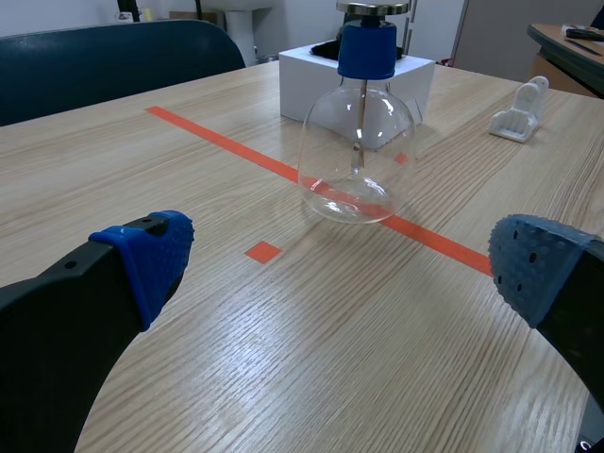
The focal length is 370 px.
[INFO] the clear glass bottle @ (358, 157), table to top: 11 cm
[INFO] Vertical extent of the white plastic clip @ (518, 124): 6 cm
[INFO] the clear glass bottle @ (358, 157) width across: 8 cm
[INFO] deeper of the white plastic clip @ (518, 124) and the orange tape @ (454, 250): The white plastic clip
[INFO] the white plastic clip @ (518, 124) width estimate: 4 cm
